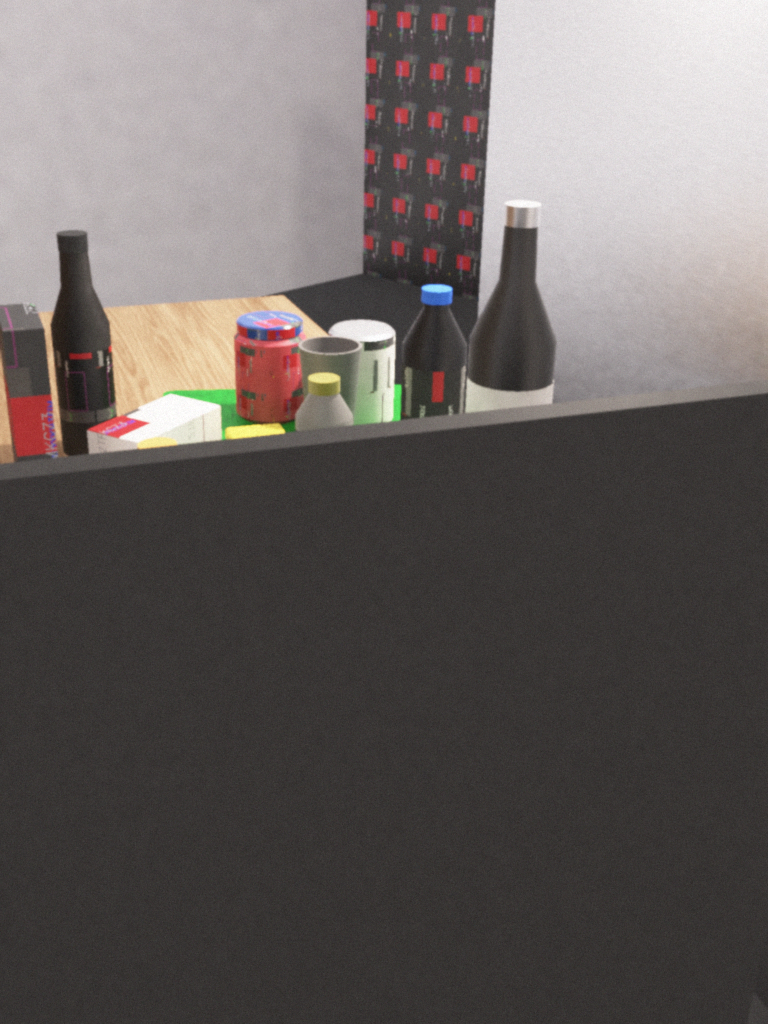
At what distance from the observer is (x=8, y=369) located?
103.7 centimetres

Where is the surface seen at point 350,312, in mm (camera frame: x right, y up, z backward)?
(-129, 766, -4447)

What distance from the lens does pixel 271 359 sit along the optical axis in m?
1.290

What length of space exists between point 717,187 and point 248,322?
1.864 ft

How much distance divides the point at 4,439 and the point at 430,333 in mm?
489

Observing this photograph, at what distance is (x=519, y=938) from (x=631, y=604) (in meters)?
0.251

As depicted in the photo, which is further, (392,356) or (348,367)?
(392,356)

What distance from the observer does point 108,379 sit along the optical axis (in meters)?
1.210

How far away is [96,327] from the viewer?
117.9 cm

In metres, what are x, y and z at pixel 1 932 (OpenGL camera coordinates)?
(-0.206, -0.226, -0.623)

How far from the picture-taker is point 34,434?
106.9 centimetres

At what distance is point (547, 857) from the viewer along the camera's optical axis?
75.0cm

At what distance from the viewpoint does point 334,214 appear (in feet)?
15.753

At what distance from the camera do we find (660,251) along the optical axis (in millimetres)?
1475

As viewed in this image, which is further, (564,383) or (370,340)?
(564,383)

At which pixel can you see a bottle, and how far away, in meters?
[80, 347], 1.178 meters

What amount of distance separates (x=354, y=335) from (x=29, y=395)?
376mm

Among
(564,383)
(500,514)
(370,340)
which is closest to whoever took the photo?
(500,514)
